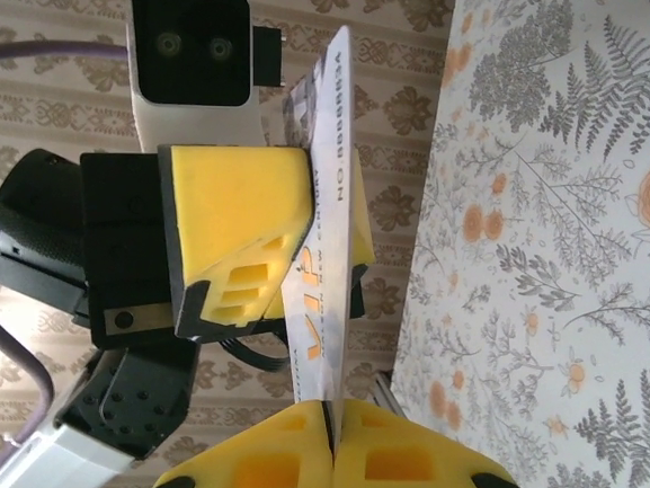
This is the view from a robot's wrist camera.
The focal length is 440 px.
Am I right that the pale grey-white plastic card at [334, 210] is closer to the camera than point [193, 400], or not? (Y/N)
Y
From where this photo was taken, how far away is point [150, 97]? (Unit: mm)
Somewhere near 155 millimetres.
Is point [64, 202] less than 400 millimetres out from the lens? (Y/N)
Y
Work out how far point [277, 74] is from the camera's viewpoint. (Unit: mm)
Its depth is about 175 millimetres.
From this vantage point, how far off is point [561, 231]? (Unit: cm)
Somewhere near 32.7 centimetres.
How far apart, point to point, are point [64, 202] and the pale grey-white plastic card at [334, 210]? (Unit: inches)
I'd say 7.0 inches.
